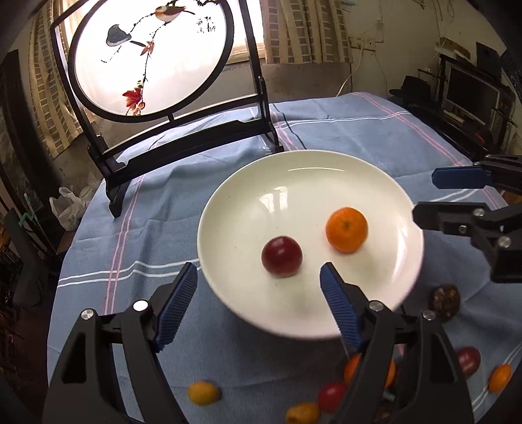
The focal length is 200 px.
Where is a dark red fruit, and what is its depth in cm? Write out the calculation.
Location: (281, 255)
Edges: (273, 274), (291, 238)
Size in pixels = √((291 − 273)² + (274 − 238)²) = 40 px
Actual size ≈ 3.7 cm
Distance = focal length × actual size / size in pixels = 200 × 3.7 / 40 = 18.5 cm
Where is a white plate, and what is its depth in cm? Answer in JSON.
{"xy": [289, 193], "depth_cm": 27.2}
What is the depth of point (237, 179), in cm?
27.3
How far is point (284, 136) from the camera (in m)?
0.406
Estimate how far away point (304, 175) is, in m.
0.284
